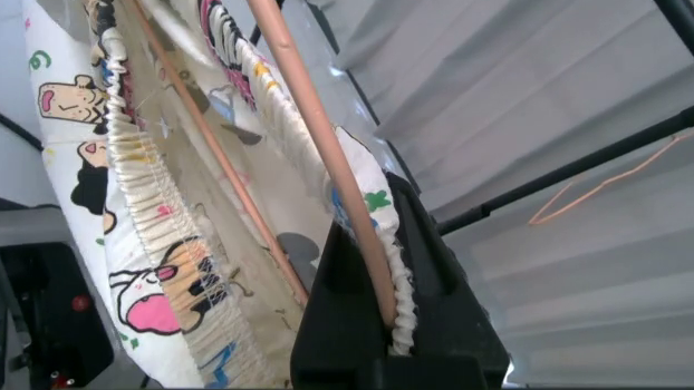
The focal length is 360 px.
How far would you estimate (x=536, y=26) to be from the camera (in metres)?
1.141

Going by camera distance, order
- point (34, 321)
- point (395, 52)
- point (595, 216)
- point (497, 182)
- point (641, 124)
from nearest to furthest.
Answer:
point (34, 321) < point (641, 124) < point (595, 216) < point (497, 182) < point (395, 52)

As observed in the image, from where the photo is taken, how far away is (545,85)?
3.877 ft

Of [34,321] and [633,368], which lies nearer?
[34,321]

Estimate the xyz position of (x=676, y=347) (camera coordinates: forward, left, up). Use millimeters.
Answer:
(1074, -976, -451)

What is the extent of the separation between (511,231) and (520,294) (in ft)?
0.887

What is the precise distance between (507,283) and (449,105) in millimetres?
752

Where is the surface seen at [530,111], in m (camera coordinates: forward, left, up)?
(1.237, -0.626, 0.283)

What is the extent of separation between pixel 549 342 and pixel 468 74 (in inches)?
41.81

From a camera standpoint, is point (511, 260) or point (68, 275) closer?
point (68, 275)

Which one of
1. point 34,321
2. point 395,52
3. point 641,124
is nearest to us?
point 34,321

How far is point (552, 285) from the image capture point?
1315mm

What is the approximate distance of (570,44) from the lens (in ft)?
3.545

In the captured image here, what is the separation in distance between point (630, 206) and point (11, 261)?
151.5 centimetres

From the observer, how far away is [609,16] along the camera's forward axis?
3.218 feet

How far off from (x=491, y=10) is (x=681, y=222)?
84.8 centimetres

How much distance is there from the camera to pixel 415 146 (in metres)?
1.630

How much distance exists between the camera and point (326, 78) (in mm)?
1674

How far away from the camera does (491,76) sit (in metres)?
1.303

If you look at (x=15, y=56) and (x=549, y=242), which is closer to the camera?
(x=15, y=56)

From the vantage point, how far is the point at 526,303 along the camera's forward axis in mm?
1422

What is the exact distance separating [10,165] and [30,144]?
0.239 feet

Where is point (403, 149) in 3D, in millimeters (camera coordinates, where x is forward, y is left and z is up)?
(1670, -258, 207)
